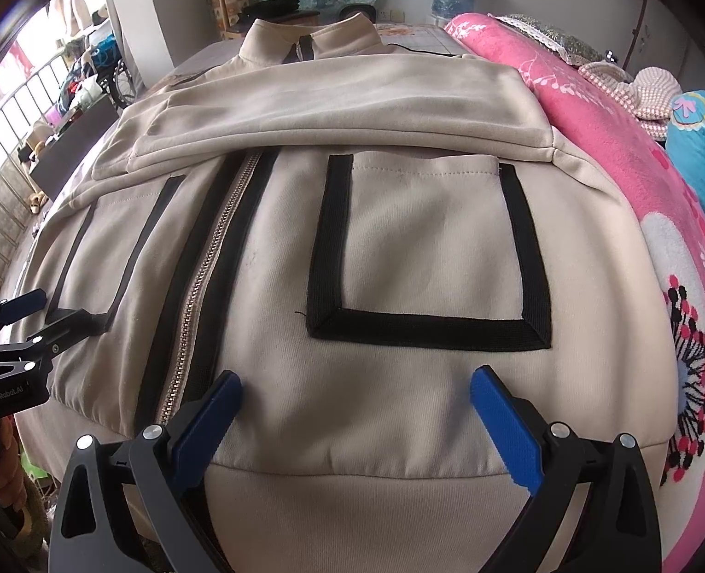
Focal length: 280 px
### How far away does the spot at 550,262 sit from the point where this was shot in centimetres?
12.2 cm

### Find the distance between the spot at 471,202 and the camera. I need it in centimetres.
14.7 cm

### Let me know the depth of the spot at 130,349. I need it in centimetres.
10.9 cm

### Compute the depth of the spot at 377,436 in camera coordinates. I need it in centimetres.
9.6 cm

